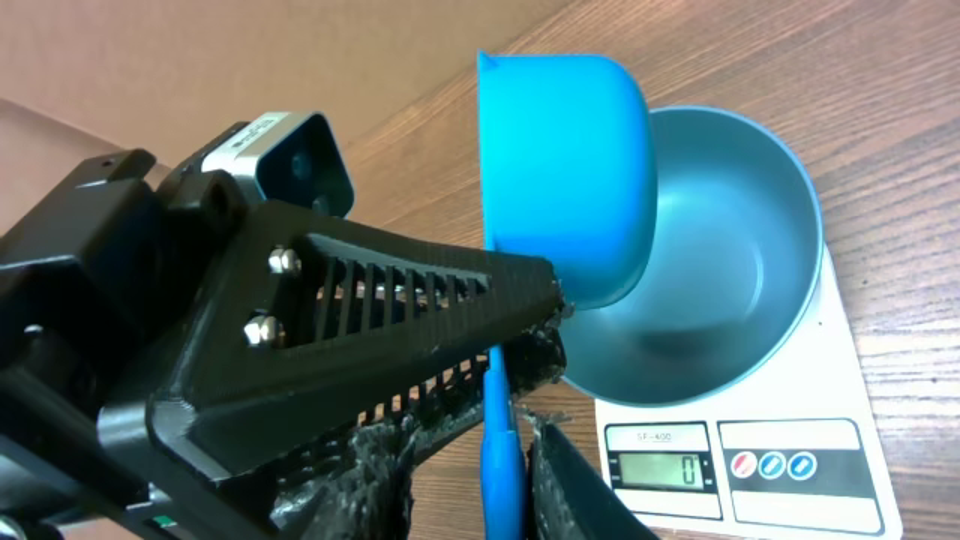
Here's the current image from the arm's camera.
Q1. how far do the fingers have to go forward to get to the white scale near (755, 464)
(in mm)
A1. roughly 132 mm

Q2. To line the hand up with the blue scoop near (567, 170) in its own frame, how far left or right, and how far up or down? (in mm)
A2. right by 22 mm, up by 43 mm

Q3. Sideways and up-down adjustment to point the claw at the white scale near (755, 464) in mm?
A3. right by 158 mm, down by 144 mm

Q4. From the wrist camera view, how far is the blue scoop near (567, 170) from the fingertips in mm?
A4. roughly 68 mm

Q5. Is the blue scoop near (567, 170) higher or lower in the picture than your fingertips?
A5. higher

